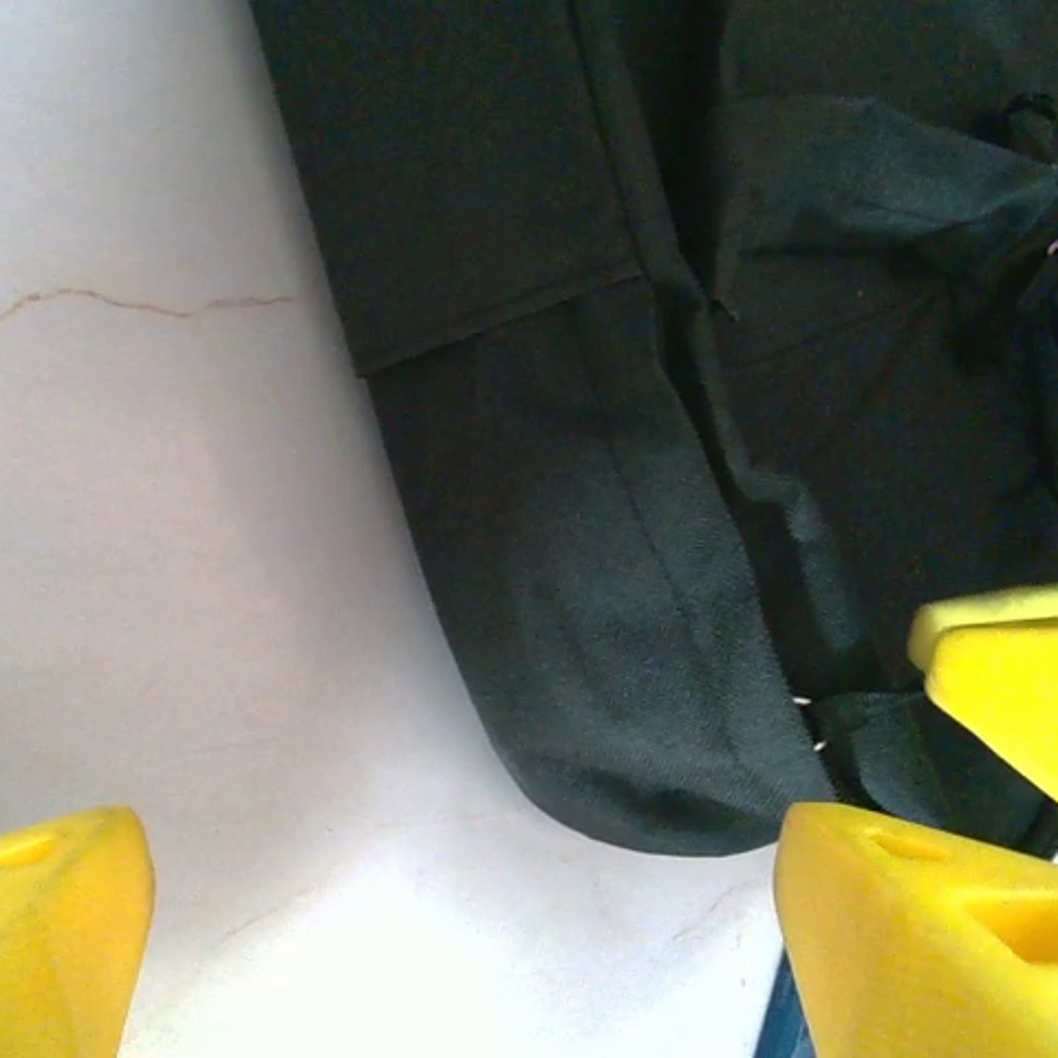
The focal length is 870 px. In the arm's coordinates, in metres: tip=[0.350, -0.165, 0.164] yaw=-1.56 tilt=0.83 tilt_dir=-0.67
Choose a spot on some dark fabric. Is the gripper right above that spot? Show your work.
Dark fabric: pixel (728, 468)
Going straight down, the gripper lands at: (131, 736)
Error right in the picture ≈ 0.090 m
Error up in the picture ≈ 0.057 m
Picture right, in the arm's axes = (cos(yaw), sin(yaw)) = (cos(-1.56), sin(-1.56)) = (0.011, -1.000)
Picture up, in the arm's axes = (-sin(yaw), cos(yaw)) = (1.000, 0.011)
Move = error right × picture right + error up × picture up = 0.090 × (0.011, -1.000) + 0.057 × (1.000, 0.011) = (0.058, -0.089) m
Target = tip + move = (0.350, -0.165) + (0.058, -0.089) = (0.408, -0.254) m
Length of the move = √(0.058² + (-0.089)²) = 0.106 m
Lined up (within 0.02 m)? 0.106 ≥ 0.02, so no
